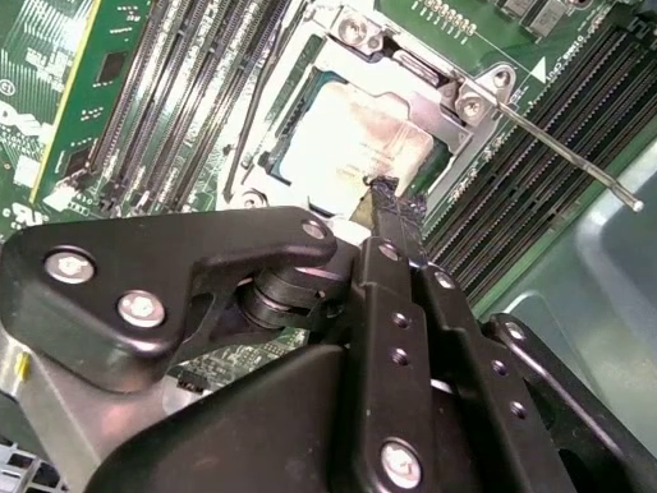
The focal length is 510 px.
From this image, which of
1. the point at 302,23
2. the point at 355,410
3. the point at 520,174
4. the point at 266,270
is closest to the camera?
the point at 355,410

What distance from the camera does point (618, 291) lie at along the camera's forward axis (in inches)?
6.66

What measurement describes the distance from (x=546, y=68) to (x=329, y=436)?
5.77 inches

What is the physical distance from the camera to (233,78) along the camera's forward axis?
0.17 m

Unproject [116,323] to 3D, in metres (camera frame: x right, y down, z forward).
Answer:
(-0.028, 0.010, 0.067)

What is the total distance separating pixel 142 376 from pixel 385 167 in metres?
0.12

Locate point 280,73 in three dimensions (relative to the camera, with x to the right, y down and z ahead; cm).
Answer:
(-1.5, -5.6, 16.5)

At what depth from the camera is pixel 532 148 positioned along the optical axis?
0.588 feet

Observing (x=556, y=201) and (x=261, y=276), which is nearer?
(x=261, y=276)

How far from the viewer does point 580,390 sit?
0.344 ft

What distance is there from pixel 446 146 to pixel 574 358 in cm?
8.6

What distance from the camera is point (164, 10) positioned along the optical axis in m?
0.15

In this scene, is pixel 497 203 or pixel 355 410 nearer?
pixel 355 410

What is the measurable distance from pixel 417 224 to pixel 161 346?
97 mm

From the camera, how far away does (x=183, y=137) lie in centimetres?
17.6

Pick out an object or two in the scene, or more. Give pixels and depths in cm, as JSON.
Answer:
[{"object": "cpu", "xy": [340, 142], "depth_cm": 17.2}]

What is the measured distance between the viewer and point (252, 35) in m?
0.16

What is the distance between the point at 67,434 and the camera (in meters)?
0.07
